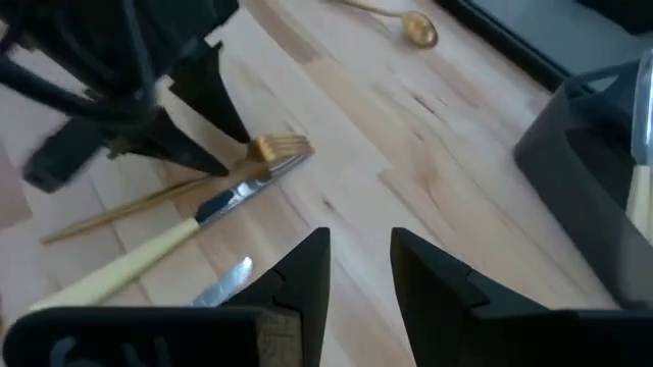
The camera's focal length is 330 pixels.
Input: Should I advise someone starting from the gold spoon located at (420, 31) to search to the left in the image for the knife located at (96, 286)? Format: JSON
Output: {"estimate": "yes"}
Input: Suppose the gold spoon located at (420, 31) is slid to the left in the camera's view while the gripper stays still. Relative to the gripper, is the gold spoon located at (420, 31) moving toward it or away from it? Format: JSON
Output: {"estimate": "toward it"}
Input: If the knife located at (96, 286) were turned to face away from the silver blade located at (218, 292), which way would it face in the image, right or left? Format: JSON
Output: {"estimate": "left"}
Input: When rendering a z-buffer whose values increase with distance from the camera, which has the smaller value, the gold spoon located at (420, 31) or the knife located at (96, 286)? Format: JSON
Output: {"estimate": "the knife"}
